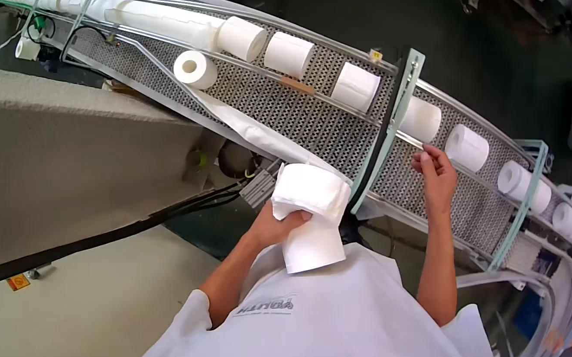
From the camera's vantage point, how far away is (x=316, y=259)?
0.418 meters

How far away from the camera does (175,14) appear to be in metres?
0.669

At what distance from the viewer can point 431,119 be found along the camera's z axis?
610mm

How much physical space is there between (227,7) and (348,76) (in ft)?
1.544

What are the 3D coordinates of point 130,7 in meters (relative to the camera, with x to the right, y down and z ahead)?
(-0.544, -0.596, 0.678)

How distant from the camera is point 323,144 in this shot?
2.547 feet

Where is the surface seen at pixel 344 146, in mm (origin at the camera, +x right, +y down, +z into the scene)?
(173, -92, 767)

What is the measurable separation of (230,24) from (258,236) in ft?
1.872

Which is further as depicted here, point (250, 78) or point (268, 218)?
point (250, 78)

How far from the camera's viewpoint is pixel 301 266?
424mm

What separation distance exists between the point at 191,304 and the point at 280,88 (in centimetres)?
62.8

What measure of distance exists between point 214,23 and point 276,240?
60.7 cm

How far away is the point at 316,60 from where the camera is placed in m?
0.731

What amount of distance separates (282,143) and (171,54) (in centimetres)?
52.1

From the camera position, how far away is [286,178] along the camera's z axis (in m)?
0.387

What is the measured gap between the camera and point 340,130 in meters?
0.763

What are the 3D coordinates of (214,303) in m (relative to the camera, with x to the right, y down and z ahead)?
(-0.120, 0.227, 0.425)

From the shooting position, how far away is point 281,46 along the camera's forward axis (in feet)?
2.071

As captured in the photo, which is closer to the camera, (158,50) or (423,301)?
(423,301)

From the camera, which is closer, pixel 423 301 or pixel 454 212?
pixel 423 301

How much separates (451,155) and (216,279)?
26.84 inches
